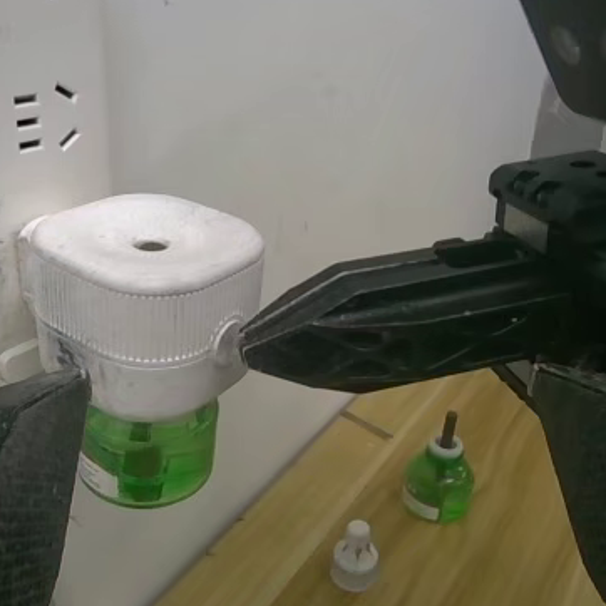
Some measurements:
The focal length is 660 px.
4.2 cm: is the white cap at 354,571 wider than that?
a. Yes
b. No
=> b. No
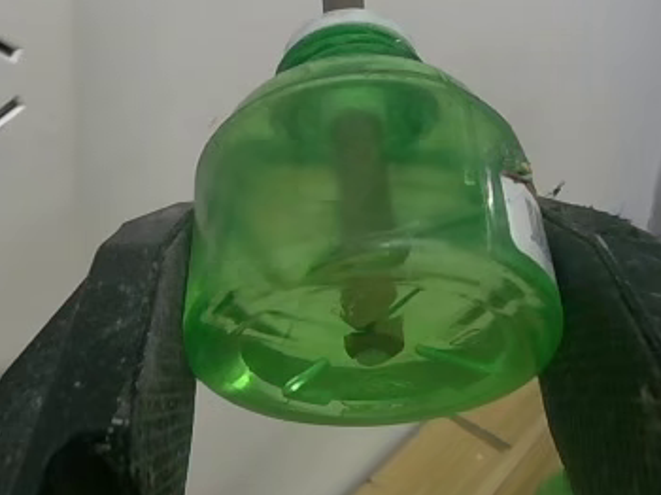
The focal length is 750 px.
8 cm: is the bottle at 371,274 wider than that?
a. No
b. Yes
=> a. No
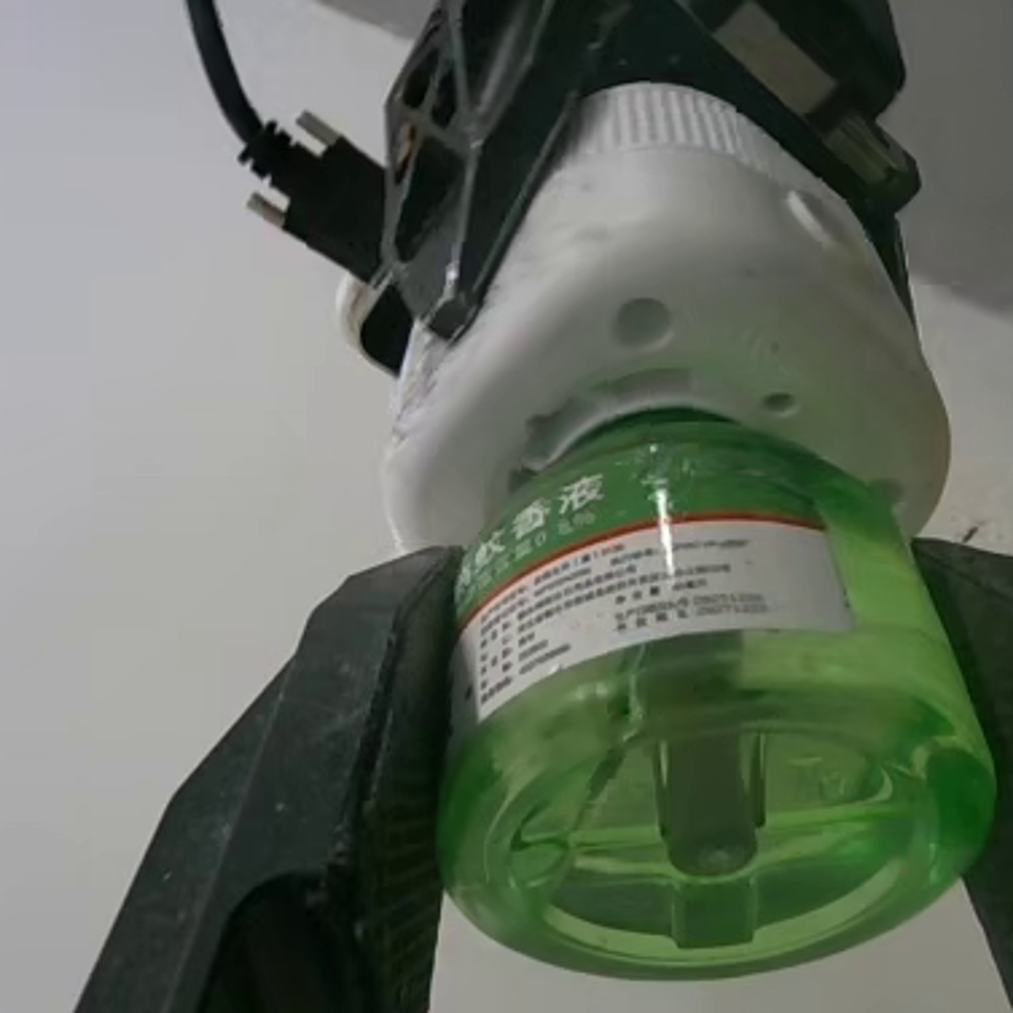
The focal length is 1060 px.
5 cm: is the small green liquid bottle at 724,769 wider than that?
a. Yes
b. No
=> b. No
